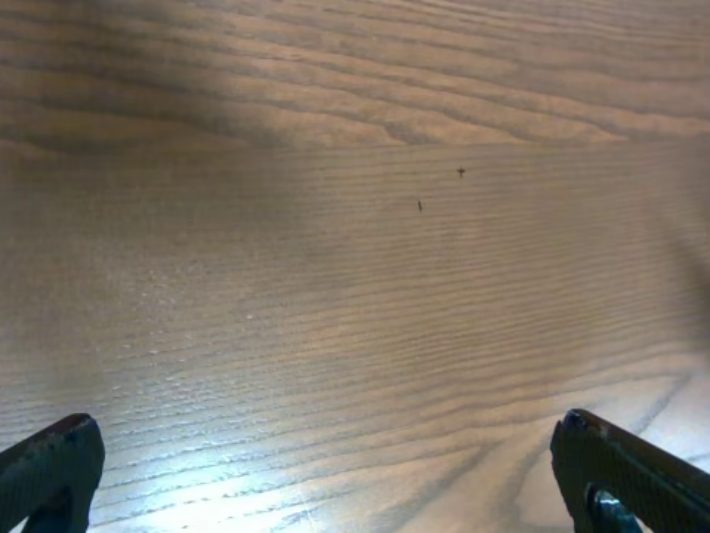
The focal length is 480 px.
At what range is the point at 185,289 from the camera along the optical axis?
0.218m

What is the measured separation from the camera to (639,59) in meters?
0.382

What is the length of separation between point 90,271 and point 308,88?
0.142m

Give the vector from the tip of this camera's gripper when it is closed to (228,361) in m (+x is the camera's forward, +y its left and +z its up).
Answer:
(0.128, 0.054, -0.011)

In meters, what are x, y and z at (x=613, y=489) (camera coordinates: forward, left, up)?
(0.077, -0.041, -0.035)

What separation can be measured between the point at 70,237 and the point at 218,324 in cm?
7.4

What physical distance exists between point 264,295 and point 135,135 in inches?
3.73

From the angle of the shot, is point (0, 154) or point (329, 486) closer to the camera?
point (0, 154)

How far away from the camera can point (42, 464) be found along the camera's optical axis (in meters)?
0.074

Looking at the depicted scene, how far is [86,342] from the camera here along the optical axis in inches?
7.77

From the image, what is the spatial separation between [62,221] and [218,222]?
0.066 metres

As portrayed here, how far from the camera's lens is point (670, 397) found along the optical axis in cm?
36.0

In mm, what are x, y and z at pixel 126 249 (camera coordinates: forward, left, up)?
(208, 102, 8)

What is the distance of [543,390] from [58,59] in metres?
0.318

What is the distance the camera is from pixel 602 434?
0.276 feet

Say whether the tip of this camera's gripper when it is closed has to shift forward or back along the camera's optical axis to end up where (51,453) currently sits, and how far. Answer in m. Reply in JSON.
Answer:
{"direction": "back", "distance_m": 0.019}

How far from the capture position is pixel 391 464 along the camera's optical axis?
10.07 inches

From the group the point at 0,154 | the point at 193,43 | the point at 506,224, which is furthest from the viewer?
the point at 506,224

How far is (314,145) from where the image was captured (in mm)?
253

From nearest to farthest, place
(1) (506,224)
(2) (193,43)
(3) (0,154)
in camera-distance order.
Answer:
(3) (0,154), (2) (193,43), (1) (506,224)

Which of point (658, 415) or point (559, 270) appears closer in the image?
point (559, 270)

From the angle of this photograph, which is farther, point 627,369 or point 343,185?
point 627,369

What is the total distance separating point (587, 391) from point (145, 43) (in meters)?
0.331

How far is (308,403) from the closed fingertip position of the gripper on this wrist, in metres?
0.148

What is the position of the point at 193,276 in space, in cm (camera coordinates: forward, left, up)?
(22.0, 7.6, -0.4)

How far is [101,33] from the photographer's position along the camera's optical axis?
211 millimetres

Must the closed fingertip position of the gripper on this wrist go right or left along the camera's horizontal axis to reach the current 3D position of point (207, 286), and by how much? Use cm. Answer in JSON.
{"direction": "left", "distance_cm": 6.3}
